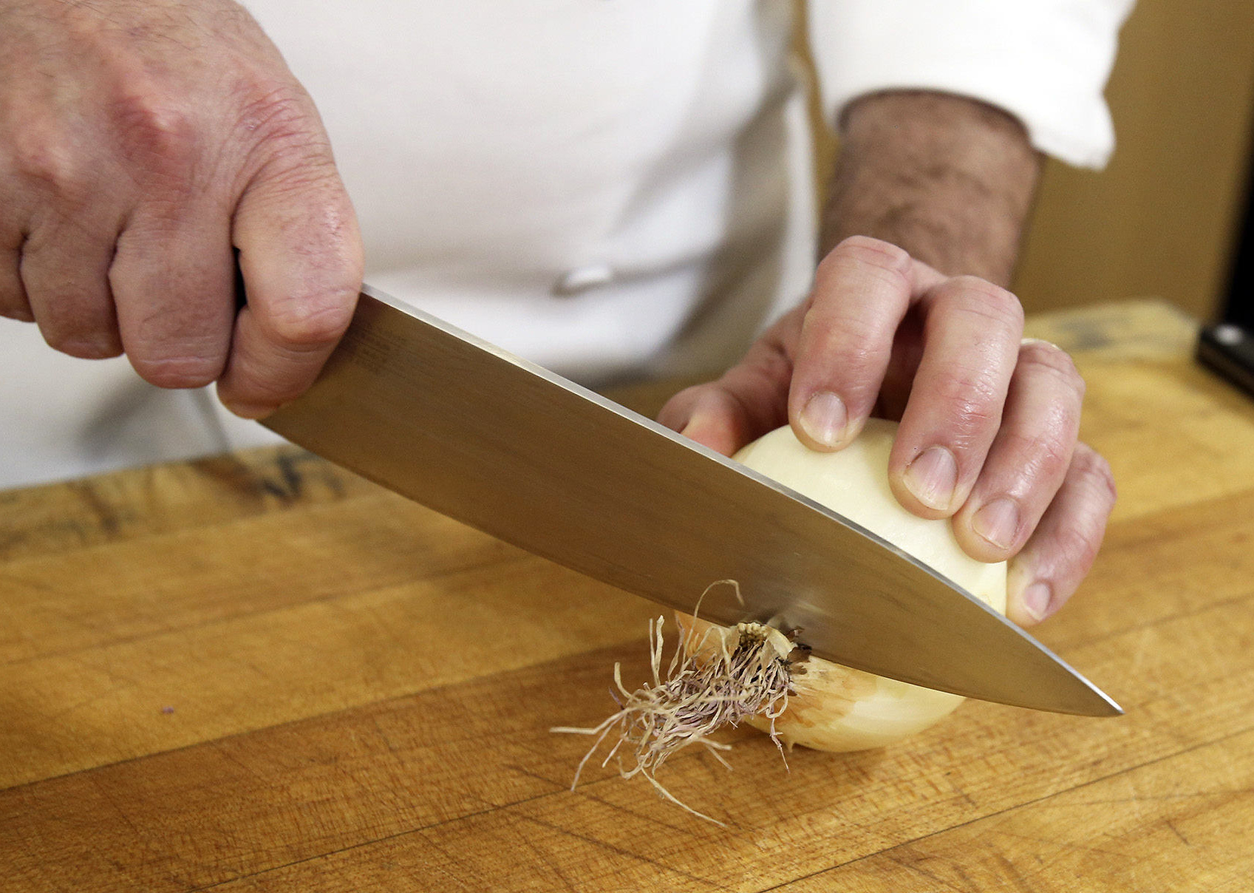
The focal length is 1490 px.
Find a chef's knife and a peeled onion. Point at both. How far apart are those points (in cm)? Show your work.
Chef's knife: at (647, 507), depth ≈ 39.2 cm
Peeled onion: at (873, 507), depth ≈ 38.7 cm
Gap across the image ≈ 5.8 cm
Depth gap = 39.2 - 38.7 = 0.5 cm
Straight-line distance = √(gap across the image² + depth gap²) = √(5.8² + 0.5²) = 5.8 cm
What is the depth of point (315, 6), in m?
0.482
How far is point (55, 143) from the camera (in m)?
0.344
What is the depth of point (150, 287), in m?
0.364
